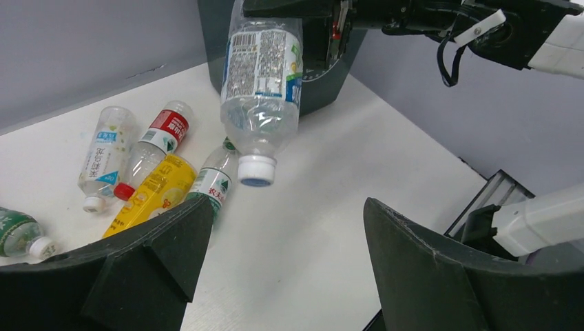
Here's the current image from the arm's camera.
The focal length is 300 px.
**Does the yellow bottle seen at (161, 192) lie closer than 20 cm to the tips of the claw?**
No

